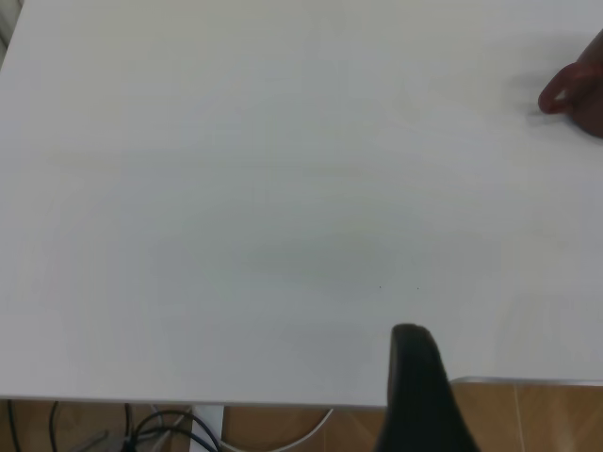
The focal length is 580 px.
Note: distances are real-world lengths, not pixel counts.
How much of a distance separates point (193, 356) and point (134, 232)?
0.13 meters

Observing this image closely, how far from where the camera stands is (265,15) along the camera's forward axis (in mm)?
637

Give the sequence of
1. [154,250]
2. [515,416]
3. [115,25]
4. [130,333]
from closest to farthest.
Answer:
[130,333], [154,250], [115,25], [515,416]

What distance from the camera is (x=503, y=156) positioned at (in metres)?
0.56

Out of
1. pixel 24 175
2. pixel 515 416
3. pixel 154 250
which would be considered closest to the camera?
pixel 154 250

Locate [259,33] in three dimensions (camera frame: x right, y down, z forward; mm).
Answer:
(-52, -216, 627)

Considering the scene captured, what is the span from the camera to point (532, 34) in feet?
2.04

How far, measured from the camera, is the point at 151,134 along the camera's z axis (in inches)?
22.56

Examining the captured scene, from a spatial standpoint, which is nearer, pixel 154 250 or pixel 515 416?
pixel 154 250

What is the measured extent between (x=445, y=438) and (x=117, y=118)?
0.56 m

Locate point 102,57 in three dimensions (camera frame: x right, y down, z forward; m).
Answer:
(-0.217, -0.185, 0.614)

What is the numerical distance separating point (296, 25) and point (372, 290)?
1.021 ft

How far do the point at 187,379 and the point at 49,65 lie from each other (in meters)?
0.37

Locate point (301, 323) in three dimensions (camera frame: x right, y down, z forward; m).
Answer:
(-0.006, 0.077, 0.492)

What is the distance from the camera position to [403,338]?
0.12 metres

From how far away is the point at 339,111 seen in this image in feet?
1.91

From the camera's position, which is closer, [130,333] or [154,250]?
[130,333]

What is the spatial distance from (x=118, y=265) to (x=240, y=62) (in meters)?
0.25

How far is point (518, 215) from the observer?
533 mm

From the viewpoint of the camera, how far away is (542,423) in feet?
4.06

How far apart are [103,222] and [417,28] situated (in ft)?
1.26

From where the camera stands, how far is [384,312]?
495 mm

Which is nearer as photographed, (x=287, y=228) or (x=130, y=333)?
(x=130, y=333)
